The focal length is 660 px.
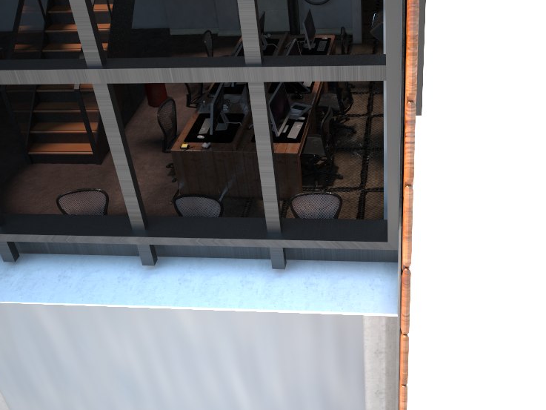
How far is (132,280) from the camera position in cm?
311

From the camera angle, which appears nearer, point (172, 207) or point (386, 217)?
point (386, 217)

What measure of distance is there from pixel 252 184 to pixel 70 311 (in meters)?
5.25

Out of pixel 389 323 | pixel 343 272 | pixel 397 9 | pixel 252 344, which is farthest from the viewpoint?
pixel 252 344

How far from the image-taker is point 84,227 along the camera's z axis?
3069mm

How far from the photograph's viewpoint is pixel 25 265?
3.29 metres

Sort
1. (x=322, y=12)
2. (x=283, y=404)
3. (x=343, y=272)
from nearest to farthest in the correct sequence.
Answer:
(x=343, y=272) → (x=283, y=404) → (x=322, y=12)

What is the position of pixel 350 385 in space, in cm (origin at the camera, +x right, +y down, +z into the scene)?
(47, 108, 395)

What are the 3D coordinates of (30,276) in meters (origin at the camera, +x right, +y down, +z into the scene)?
(-1.15, 0.34, 3.22)

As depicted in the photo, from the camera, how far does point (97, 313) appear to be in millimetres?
3918

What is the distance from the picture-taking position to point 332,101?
33.8 ft

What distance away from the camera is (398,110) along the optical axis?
240 centimetres

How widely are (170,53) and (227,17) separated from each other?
1479mm

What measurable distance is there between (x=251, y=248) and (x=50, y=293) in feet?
3.10

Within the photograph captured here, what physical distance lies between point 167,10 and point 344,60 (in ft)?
41.9

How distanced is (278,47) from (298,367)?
336 inches

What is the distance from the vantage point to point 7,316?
4053 mm

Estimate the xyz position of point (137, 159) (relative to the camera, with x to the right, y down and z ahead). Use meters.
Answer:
(-2.09, -0.70, 10.29)

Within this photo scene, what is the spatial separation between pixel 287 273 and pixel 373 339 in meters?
0.93

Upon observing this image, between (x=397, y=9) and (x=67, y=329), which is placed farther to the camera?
(x=67, y=329)

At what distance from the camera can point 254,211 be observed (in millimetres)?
8887

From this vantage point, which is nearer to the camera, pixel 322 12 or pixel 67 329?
pixel 67 329

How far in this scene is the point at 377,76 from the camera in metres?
2.36
